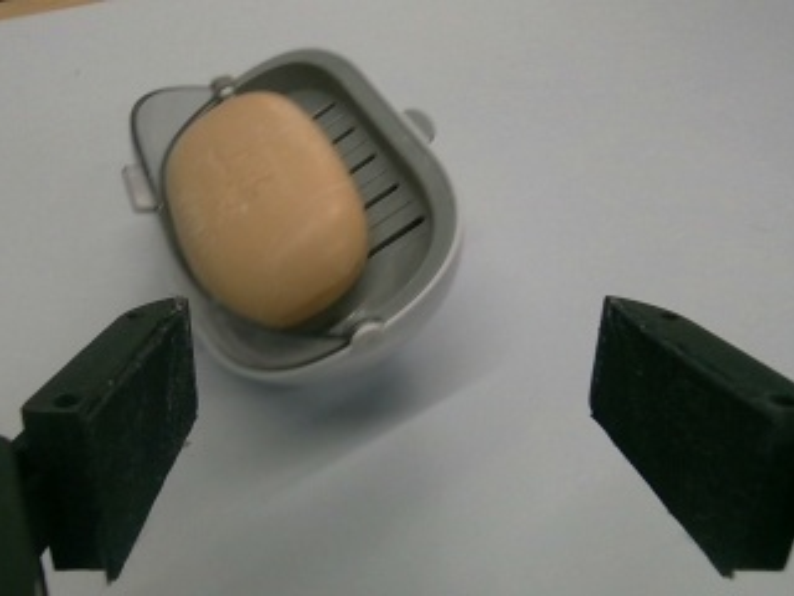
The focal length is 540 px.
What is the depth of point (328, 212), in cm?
15.2
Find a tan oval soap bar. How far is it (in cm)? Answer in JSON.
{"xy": [266, 204], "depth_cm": 15.5}
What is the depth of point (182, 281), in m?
0.173
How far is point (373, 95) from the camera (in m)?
0.199
